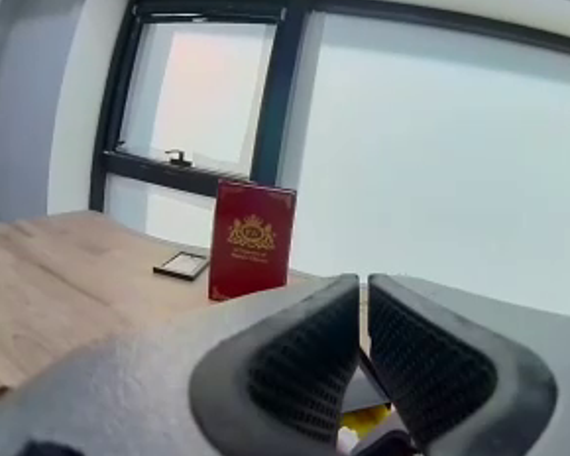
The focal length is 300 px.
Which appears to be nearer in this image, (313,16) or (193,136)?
(313,16)

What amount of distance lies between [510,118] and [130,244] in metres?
1.48

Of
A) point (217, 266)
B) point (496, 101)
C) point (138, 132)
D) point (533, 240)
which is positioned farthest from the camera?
point (138, 132)

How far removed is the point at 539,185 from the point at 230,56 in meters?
1.51

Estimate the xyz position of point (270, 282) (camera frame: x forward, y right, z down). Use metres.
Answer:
(0.692, -0.033, 0.119)

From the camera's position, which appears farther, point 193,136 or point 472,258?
point 193,136

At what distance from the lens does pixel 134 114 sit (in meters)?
1.43

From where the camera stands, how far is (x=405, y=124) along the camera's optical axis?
1.07 m

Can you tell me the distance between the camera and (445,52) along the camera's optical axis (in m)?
0.95

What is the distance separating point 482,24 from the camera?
0.83m

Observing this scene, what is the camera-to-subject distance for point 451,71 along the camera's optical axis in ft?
3.16

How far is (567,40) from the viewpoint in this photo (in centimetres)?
72.7

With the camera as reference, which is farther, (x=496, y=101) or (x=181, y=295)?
(x=496, y=101)

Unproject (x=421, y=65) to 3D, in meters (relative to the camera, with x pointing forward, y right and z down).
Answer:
(0.995, 0.548, -0.650)

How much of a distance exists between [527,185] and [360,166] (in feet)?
2.42

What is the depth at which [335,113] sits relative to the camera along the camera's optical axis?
45.19 inches

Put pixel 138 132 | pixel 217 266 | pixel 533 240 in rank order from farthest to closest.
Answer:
pixel 138 132 → pixel 533 240 → pixel 217 266

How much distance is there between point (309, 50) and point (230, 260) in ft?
3.07

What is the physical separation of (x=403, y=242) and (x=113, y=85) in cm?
156.6

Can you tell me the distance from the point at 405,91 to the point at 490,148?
1.436 ft

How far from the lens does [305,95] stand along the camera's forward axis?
1.16m

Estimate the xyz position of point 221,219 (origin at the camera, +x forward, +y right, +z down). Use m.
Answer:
(0.678, -0.140, -0.017)

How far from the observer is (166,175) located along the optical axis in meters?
1.39
